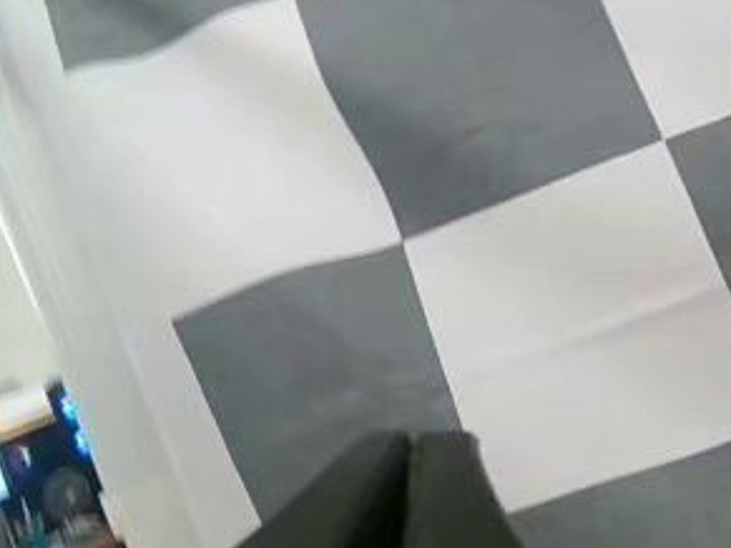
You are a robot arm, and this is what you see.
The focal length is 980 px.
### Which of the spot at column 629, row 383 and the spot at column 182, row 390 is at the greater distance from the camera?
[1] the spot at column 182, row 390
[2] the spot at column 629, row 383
1

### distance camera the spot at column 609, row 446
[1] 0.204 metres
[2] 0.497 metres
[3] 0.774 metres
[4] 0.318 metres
2

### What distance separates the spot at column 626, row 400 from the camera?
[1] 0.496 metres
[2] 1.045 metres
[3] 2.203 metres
1

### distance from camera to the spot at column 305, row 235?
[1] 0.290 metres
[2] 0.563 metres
2

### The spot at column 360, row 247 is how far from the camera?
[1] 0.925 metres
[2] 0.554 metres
2

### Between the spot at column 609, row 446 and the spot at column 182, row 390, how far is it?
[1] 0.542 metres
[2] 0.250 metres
2

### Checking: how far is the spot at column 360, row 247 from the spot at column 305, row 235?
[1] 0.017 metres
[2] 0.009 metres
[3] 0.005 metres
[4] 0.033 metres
4

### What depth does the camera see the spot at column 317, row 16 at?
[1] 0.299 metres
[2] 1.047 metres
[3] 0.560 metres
3

